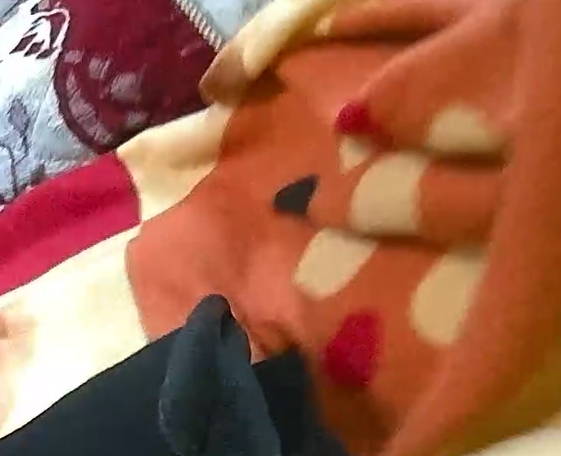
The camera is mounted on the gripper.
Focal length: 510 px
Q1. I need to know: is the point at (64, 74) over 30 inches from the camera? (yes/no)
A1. No.

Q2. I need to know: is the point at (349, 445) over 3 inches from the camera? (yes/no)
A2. Yes.

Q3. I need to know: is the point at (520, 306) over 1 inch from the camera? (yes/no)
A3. Yes.

